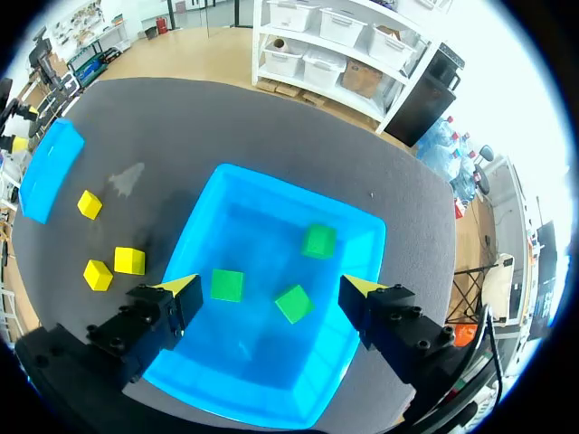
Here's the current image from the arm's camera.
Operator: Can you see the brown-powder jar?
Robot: No.
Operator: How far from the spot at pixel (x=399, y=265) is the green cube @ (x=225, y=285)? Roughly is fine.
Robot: Approx. 22 cm.
